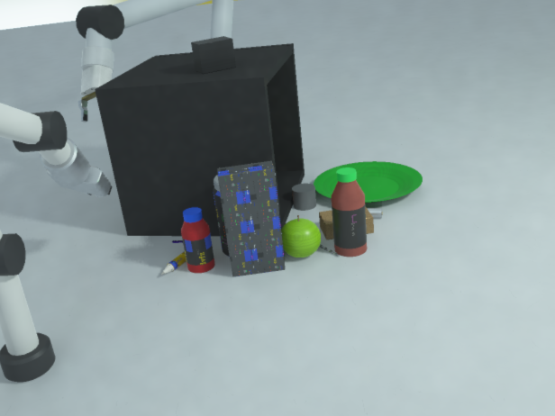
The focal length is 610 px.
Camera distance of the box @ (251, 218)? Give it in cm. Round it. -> around 93 cm
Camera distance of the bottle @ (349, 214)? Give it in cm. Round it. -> around 96 cm
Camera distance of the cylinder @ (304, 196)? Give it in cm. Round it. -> around 116 cm
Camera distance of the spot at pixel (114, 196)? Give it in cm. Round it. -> around 134 cm
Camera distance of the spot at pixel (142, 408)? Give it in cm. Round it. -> around 71 cm
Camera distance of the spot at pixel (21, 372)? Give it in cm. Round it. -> around 76 cm
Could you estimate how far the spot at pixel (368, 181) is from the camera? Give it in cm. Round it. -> around 126 cm
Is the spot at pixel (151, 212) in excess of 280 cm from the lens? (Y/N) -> N
